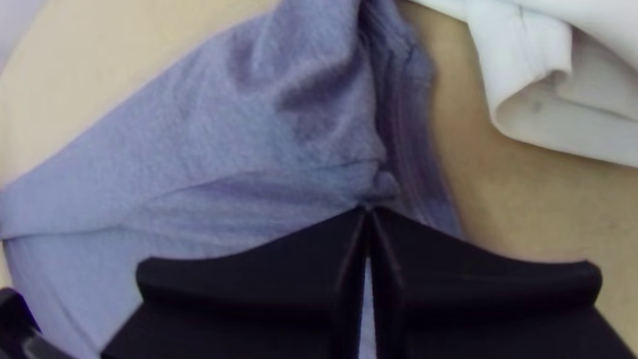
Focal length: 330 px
Depth estimate for the spot at pixel [604, 248], please. In millimeters, please. No need to be exact.
Answer:
104
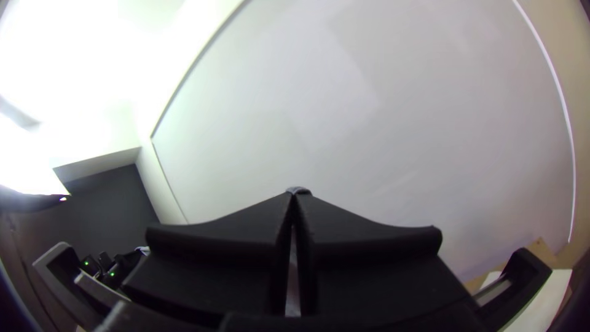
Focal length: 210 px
Depth estimate for the spot at pixel [412, 67], please. In millimeters, please. No need to be exact.
Answer:
482
